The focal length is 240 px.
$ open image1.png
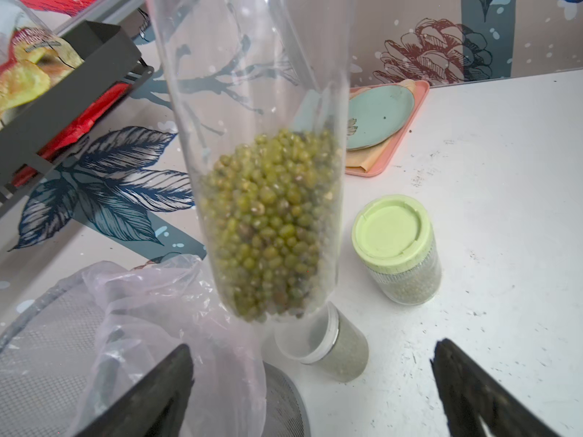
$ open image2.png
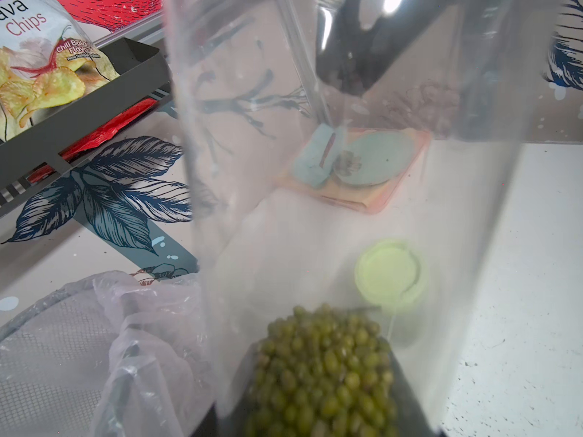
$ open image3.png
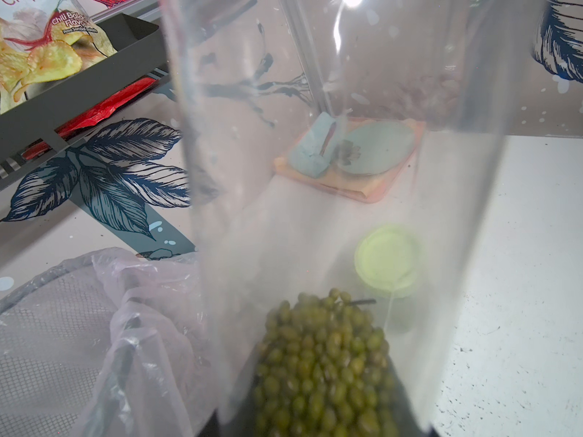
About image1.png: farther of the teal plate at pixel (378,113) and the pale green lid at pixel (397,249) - the teal plate
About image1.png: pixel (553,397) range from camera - 8 inches
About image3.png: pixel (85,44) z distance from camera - 13 inches
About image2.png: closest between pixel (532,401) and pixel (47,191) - pixel (532,401)
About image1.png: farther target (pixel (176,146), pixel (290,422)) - pixel (176,146)
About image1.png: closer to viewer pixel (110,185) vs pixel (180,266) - pixel (180,266)
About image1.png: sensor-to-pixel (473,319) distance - 11 inches
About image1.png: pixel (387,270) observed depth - 9 inches
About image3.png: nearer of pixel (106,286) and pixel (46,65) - pixel (106,286)
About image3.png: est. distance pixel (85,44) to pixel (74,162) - 9 inches
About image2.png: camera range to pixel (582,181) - 14 inches
